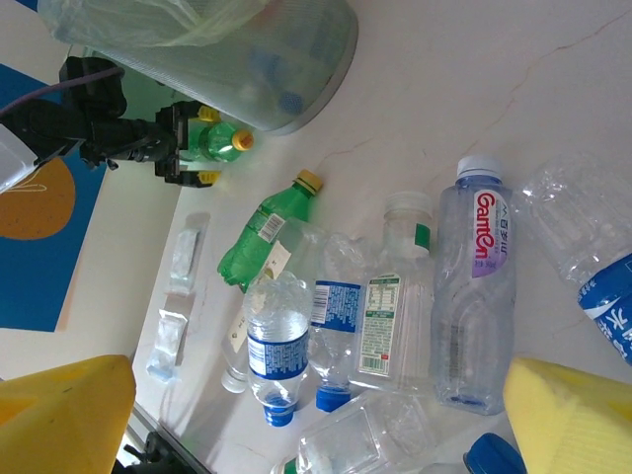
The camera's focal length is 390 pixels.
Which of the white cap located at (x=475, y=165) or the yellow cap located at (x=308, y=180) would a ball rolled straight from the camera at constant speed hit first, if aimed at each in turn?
The white cap
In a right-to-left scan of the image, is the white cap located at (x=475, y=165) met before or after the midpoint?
Before
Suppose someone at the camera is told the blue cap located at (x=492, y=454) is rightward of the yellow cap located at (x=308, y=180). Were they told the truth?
Yes
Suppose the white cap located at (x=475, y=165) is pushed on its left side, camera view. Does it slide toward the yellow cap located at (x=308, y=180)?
No
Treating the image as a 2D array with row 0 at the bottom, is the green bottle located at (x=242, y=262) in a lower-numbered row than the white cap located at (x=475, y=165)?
Yes
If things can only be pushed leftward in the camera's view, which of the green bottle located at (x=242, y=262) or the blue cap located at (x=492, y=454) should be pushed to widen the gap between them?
The green bottle
